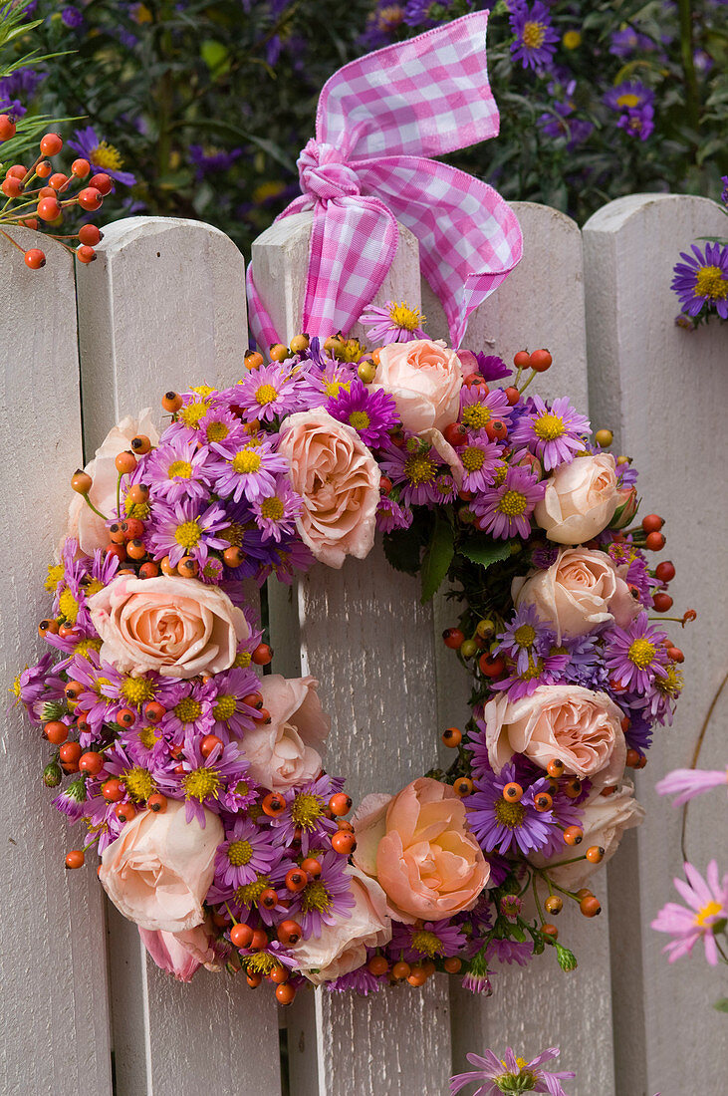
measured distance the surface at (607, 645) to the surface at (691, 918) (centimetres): 24.2
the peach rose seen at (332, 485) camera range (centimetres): 69.7
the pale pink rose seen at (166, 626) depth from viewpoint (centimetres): 67.1
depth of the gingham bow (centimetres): 78.8
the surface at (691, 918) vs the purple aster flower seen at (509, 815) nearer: surface at (691, 918)
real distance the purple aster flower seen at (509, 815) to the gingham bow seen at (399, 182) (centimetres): 29.9
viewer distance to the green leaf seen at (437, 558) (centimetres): 75.2
